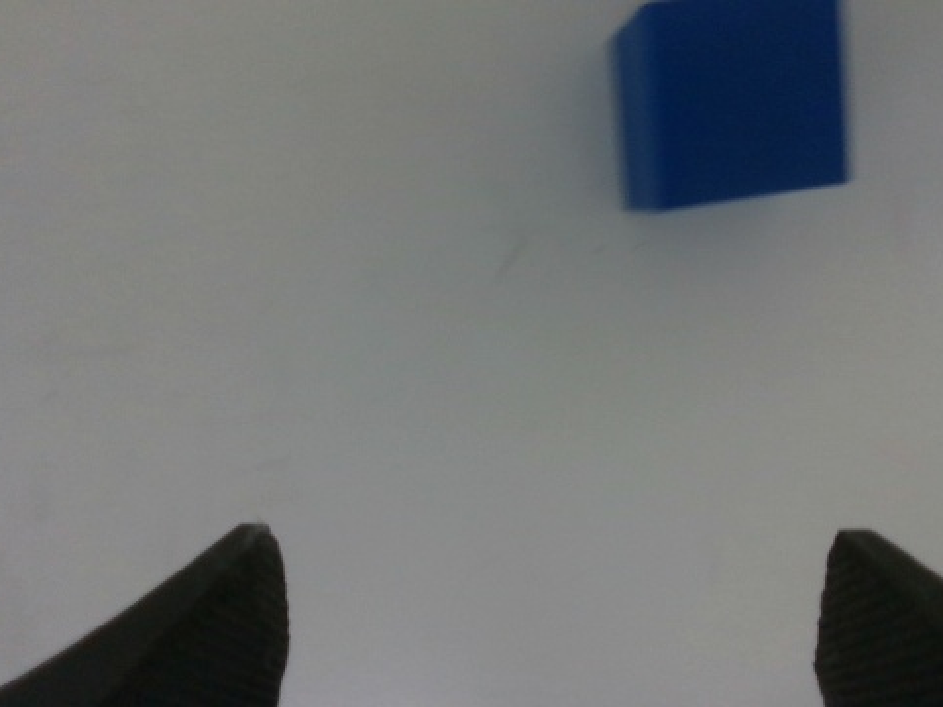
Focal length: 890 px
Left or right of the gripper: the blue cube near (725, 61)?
The answer is right.

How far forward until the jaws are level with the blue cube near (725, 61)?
Roughly 126mm.

